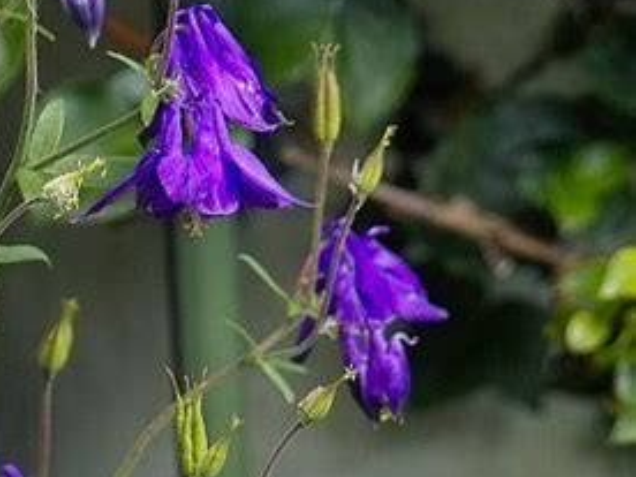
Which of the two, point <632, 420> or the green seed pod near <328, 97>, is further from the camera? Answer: point <632, 420>
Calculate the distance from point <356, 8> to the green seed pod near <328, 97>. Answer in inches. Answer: about 17.2 in
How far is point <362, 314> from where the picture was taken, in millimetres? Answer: about 880 mm
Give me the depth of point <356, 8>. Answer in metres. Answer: about 1.286 m
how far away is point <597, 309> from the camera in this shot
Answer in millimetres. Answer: about 1241 mm
